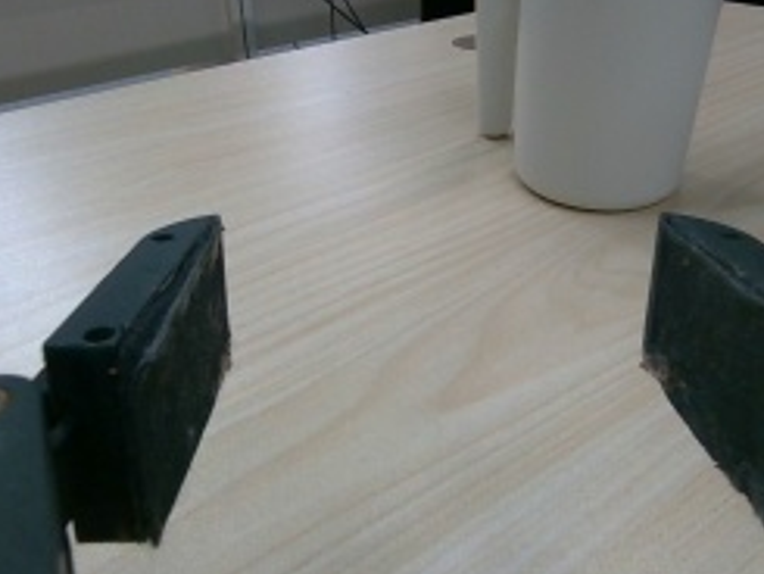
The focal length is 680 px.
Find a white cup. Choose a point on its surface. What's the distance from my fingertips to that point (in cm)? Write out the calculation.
Where the fingertips would meet: pixel (440, 254), depth ≈ 11.4 cm
White cup: pixel (618, 14), depth ≈ 23.2 cm
Ahead = object depth - fingertip depth = 23.2 - 11.4 = 11.8 cm
Right of the fingertips ≈ 7.1 cm
Down from the fingertips ≈ -7.5 cm
Straight-line distance = √(ahead² + right² + down²) = √(11.8² + 7.1² + (-7.5)²) = 15.7 cm
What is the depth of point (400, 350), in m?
0.204
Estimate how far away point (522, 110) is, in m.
0.281
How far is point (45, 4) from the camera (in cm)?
148.8
